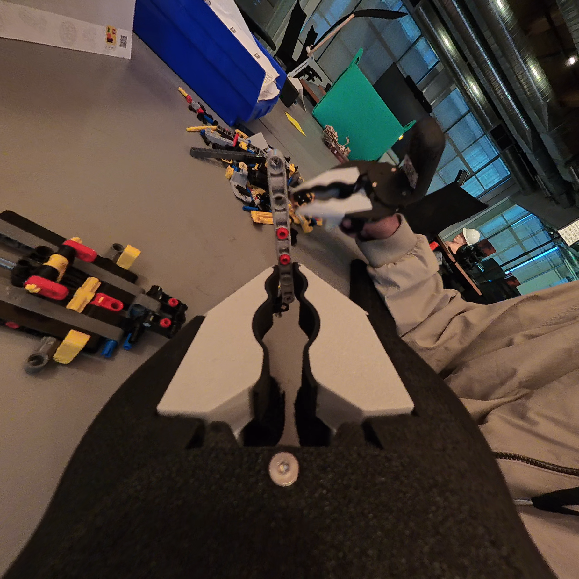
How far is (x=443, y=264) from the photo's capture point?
154.96 inches

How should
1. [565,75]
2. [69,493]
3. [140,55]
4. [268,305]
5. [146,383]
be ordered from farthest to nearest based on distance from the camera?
[565,75] > [140,55] > [268,305] > [146,383] > [69,493]

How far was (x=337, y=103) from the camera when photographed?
1.209 meters

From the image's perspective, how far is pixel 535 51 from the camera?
3.513 m

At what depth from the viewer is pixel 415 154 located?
306mm

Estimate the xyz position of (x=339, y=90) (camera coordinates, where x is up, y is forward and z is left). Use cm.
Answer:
(91.7, 118.7, -22.9)

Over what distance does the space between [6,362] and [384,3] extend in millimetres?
7253

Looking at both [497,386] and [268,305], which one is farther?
[497,386]

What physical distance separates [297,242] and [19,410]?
1.082 feet

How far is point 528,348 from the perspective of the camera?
12.92 inches

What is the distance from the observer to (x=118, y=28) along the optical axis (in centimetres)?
30.2

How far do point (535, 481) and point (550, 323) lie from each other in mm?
209

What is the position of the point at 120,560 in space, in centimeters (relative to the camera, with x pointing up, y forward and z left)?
(-4.1, 3.9, 2.6)

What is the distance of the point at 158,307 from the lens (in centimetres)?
15.5

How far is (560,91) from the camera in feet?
11.804

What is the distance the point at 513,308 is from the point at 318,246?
304mm

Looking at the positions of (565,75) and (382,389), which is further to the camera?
(565,75)

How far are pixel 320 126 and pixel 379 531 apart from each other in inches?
59.24

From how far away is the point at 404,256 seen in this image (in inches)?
17.19

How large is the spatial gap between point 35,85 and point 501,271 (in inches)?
210.95

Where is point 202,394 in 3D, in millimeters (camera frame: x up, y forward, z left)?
(-28, 67, 23)

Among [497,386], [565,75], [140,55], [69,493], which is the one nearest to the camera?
[69,493]

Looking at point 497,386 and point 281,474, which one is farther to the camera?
point 497,386
